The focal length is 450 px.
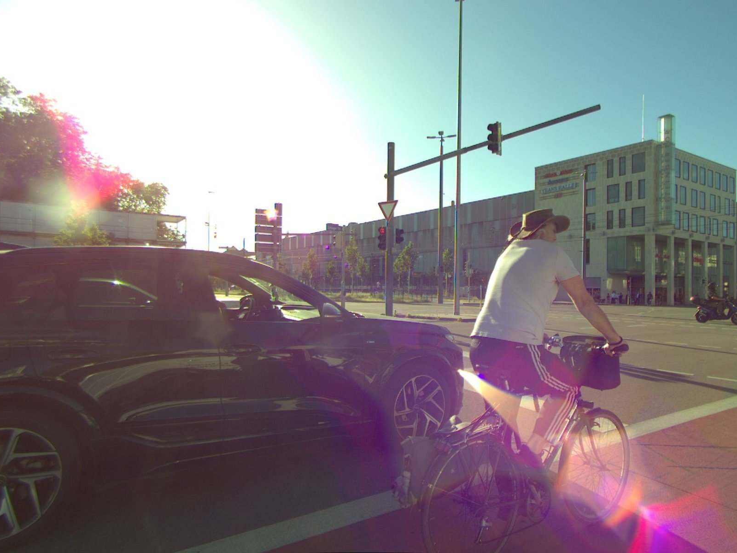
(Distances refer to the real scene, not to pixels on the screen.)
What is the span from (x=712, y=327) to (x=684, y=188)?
61.9m

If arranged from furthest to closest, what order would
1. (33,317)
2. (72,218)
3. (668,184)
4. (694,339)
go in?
(668,184)
(72,218)
(694,339)
(33,317)

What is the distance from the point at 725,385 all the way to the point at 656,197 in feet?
210

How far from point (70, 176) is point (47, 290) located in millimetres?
60853

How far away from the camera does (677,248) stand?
234 feet

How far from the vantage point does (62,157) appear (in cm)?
4752

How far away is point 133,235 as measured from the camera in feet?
146

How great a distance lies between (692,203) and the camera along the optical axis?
66.9 metres

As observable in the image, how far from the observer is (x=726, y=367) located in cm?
805

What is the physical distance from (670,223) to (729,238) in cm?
1953

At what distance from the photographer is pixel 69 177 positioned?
5472 cm

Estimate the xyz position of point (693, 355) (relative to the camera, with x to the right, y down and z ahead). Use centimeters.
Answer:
(670, 157, 936)

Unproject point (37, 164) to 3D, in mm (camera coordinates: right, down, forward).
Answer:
(-38645, -12526, 52918)

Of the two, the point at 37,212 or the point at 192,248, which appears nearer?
the point at 192,248

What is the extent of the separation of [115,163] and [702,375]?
233ft

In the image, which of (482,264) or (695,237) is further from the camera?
(695,237)

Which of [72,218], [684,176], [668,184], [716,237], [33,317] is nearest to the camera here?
[33,317]

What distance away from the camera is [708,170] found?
70.1 m

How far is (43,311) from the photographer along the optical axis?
104 inches

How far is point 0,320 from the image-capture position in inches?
99.7

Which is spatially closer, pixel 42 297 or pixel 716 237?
pixel 42 297

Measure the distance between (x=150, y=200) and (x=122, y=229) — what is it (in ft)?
84.7

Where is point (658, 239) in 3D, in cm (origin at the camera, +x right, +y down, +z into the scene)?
(4362, -531, 6840)
